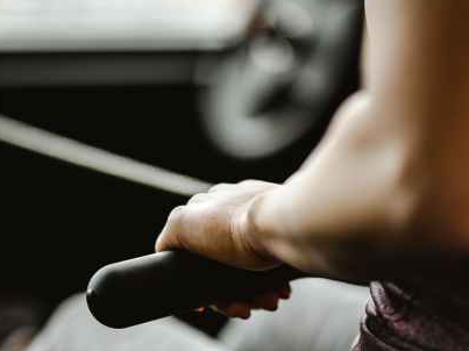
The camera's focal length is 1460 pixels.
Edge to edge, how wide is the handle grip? about 1.5 inches
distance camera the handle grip about 36.7 inches
